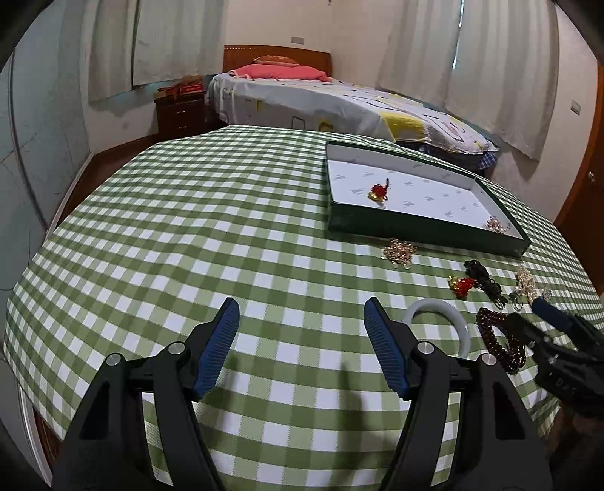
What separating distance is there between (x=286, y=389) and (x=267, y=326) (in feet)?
0.159

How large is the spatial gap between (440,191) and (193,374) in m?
0.437

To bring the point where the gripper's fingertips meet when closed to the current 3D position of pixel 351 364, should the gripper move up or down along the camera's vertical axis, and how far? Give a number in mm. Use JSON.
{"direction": "down", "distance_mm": 48}

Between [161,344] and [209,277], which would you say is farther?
[209,277]

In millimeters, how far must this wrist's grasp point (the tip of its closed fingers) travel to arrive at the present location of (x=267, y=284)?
62

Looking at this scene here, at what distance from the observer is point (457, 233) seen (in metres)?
0.229

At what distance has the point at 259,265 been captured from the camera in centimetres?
20.0

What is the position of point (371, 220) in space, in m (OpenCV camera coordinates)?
(0.070, -0.024, 0.229)

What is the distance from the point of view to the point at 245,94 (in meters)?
1.212

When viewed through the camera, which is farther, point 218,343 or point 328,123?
point 328,123

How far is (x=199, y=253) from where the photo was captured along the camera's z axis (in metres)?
0.201

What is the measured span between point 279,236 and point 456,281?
0.189 m

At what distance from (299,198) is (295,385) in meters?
0.216

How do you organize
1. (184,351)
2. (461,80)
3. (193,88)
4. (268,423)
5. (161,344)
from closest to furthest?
(184,351) → (268,423) → (161,344) → (461,80) → (193,88)

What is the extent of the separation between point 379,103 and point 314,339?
3.001 ft

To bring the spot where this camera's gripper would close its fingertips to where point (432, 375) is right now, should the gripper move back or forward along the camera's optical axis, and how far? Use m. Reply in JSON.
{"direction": "back", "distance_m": 0.073}

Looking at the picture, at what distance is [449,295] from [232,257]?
0.691 feet

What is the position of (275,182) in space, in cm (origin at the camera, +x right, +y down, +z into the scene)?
(-3.7, -8.3, 31.1)

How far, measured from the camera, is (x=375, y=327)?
9.9cm

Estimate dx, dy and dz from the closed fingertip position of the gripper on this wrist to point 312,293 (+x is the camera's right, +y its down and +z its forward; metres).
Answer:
(0.008, 0.005, 0.053)

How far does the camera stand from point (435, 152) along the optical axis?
31.24 inches

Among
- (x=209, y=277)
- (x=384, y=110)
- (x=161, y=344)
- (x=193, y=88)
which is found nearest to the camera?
(x=161, y=344)

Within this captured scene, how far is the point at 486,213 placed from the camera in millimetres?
333

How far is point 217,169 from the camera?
33.4cm

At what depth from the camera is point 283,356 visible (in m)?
0.142

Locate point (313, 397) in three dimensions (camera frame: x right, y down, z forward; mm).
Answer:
(7, 96, 122)

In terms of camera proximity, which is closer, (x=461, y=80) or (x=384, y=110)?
(x=384, y=110)
